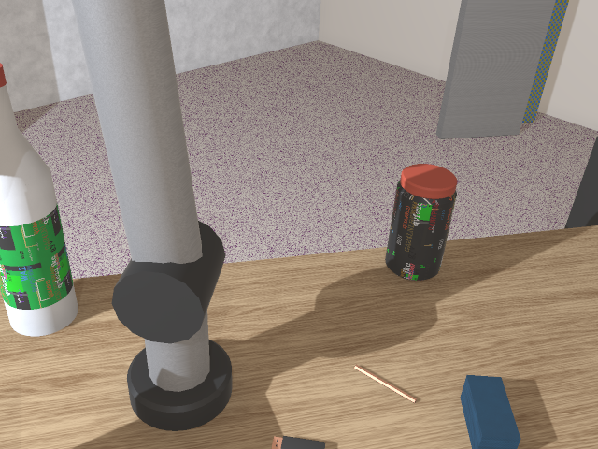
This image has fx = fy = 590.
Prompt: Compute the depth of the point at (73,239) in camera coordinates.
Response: 202.8cm

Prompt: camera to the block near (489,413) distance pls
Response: 57.0cm

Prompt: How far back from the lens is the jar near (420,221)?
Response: 73.9cm

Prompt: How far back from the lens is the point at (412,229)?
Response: 75.0cm

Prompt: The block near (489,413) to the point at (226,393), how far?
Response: 25.8cm

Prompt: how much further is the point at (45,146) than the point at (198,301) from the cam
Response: 212.1cm

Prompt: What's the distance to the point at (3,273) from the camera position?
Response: 62.9cm

